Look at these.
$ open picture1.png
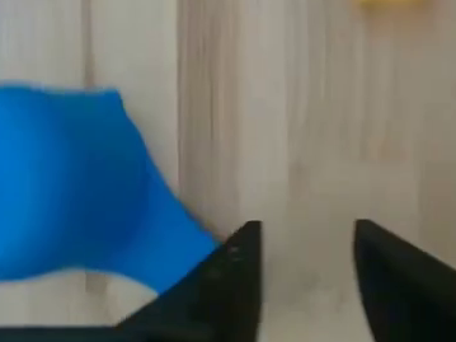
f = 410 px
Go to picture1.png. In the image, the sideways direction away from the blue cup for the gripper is right.
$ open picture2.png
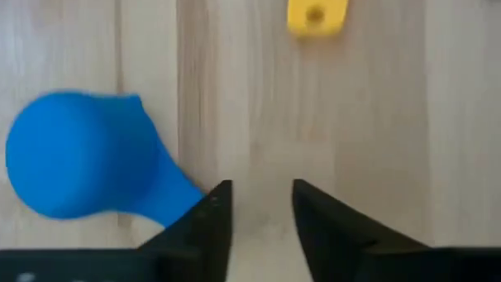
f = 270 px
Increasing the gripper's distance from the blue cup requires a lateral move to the right.
